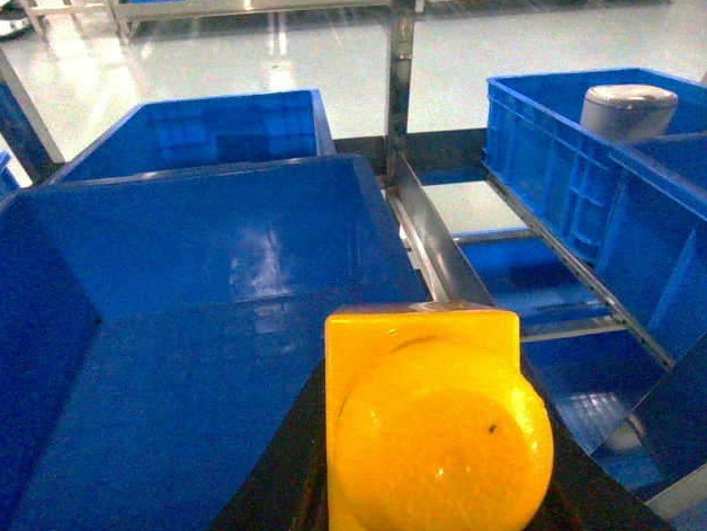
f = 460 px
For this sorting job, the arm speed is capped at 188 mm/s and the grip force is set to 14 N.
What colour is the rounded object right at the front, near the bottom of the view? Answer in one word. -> Yellow
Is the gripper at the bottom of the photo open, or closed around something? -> Closed around something
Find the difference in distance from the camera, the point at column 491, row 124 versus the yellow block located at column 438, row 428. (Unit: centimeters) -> 82.3 cm.
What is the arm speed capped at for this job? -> The arm speed is capped at 188 mm/s.
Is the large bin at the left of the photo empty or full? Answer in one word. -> Empty
